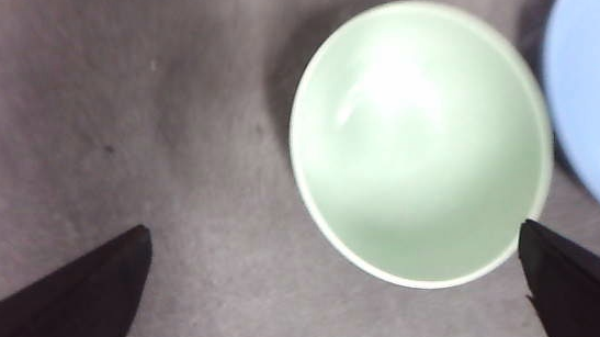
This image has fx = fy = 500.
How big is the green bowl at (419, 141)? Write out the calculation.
Physical size ≈ 13.6 cm
Edge pixels: (356, 16), (485, 274)
Size in the image = √((485 - 356)² + (274 - 16)²) = 288 px
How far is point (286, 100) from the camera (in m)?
0.275
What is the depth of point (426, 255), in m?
0.245
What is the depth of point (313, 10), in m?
0.286
